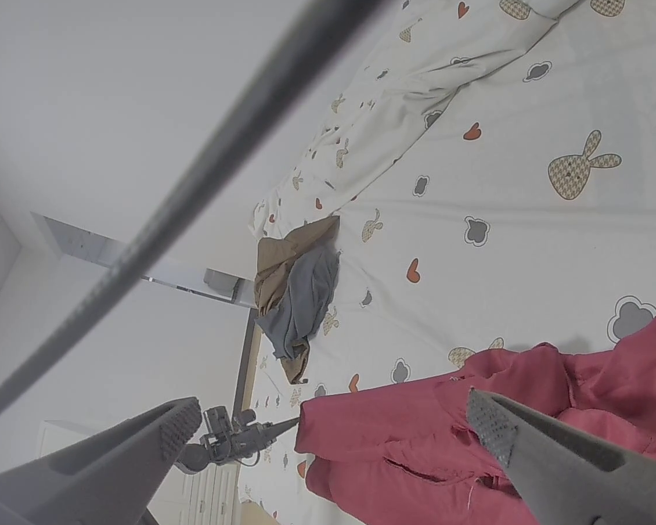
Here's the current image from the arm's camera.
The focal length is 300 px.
In camera coordinates, the spot at (x=82, y=391) has a depth of 2359mm.
In camera coordinates, the spot at (x=427, y=6) has a depth of 587mm.
In camera coordinates, the spot at (x=447, y=58) has a depth of 452mm.
